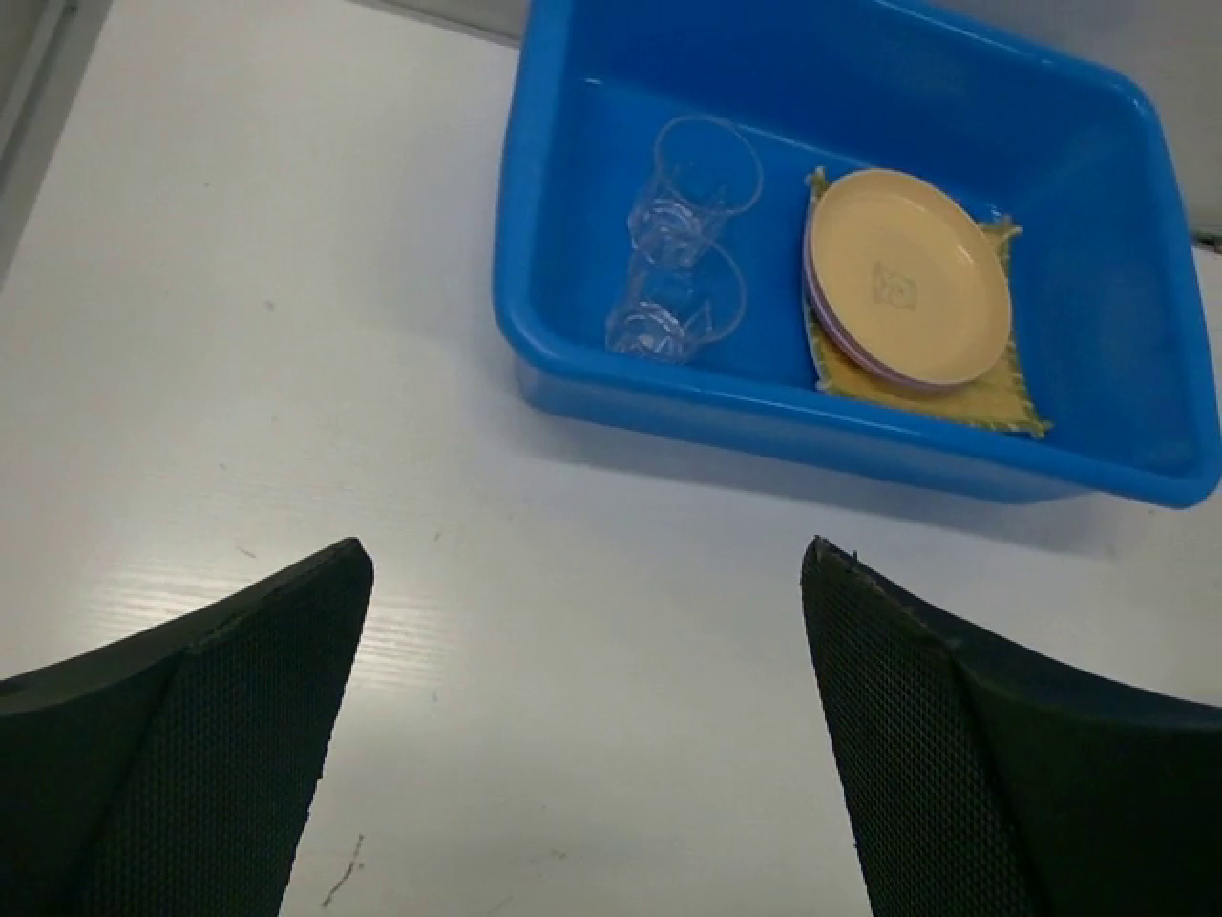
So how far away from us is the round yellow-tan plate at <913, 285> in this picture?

I'd estimate 64.1 centimetres.

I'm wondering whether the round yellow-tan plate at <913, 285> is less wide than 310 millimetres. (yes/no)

Yes

